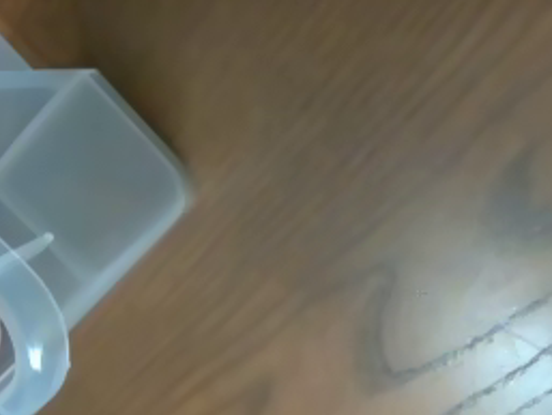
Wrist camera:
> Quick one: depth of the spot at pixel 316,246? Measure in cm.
Close to 30 cm.
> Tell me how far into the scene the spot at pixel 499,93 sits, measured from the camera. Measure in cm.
I'd estimate 25 cm.
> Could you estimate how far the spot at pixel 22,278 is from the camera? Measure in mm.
174 mm or so.
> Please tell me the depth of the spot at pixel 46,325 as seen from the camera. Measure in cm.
Maybe 17 cm.
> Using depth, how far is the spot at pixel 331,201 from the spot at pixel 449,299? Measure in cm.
I get 6 cm.
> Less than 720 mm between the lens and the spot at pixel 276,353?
Yes
